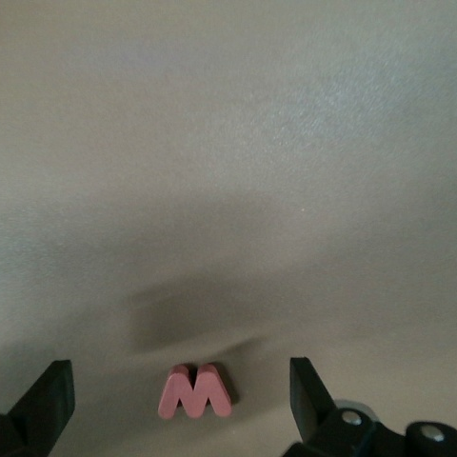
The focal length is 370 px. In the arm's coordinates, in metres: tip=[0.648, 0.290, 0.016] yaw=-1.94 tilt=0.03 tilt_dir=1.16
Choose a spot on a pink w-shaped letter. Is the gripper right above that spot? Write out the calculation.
Pink w-shaped letter: at (209, 387)
Where the gripper would land: (185, 346)
Error right in the picture ≈ 0.012 m
Error up in the picture ≈ -0.018 m
Picture right, in the arm's axes = (cos(yaw), sin(yaw)) = (cos(-1.94), sin(-1.94)) = (-0.361, -0.933)
Picture up, in the arm's axes = (-sin(yaw), cos(yaw)) = (0.933, -0.361)
Move = error right × picture right + error up × picture up = 0.012 × (-0.361, -0.933) + (-0.018) × (0.933, -0.361) = (-0.021, -0.005) m
New position = tip + move = (0.648, 0.290) + (-0.021, -0.005) = (0.627, 0.285) m
Length of the move = √((-0.021)² + (-0.005)²) = 0.022 m
Lined up (within 0.02 m)? 0.022 ≥ 0.02, so no
